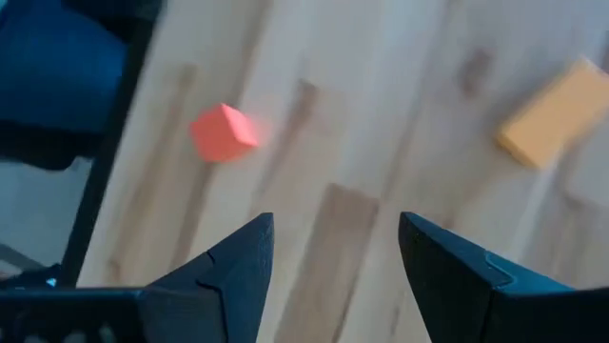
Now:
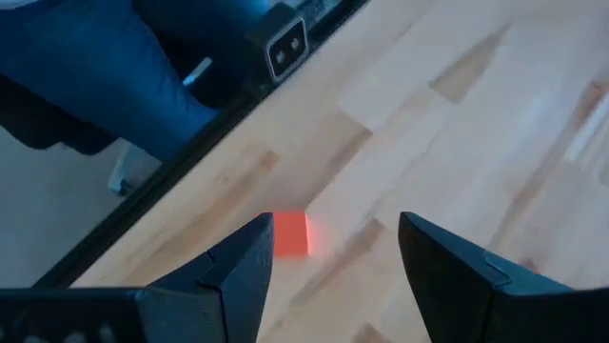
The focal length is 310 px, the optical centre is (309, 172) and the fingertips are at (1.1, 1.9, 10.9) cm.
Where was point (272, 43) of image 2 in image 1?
out of view
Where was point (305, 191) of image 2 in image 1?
[232, 85]
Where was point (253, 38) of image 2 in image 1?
out of view
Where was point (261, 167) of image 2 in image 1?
[184, 85]
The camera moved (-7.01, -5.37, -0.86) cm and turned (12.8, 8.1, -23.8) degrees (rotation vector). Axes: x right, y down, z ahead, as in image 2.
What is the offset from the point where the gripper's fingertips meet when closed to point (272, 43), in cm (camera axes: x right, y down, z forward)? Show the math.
In image 1: out of view, so can't triangulate
Depth ≈ 23.3 cm
Right of the camera = (x - centre x) × depth / focal length = (272 - 309) × 23.3 / 310 = -2.8 cm
Down from the camera = (y - centre y) × depth / focal length = (43 - 172) × 23.3 / 310 = -9.7 cm
From the fingertips = (right, down, depth) - fingertips = (-2.8, -9.7, 23.3) - (1.1, 1.9, 10.9) = (-3.9, -11.6, 12.4) cm
Between the fingers? no
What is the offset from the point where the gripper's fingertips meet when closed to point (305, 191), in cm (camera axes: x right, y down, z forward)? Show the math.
In image 1: (232, 85)
Lens distortion: small
With the camera's turn undone = (232, 85) rotated by (-12.8, -8.1, 23.8) degrees = (218, 121)
Shift in x = 218 - 305 = -87 px
Pixels from centre = 218 - 309 = -91 px
Depth = (focal length × move right - pixels from centre × move ahead) / shift = (310 × (-7.01) - (-91) × (-0.86)) / (-87) = (-2173.1 - 78.26) / (-87) = -2251.36 / (-87) = 25.9 cm
Right of the camera = (x - centre x) × depth / focal length = (305 - 309) × 25.9 / 310 = -0.3 cm
Down from the camera = (y - centre y) × depth / focal length = (191 - 172) × 25.9 / 310 = 1.6 cm
From the fingertips = (right, down, depth) - fingertips = (-0.3, 1.6, 25.9) - (1.1, 1.9, 10.9) = (-1.4, -0.3, 15.0) cm
Between the fingers? no
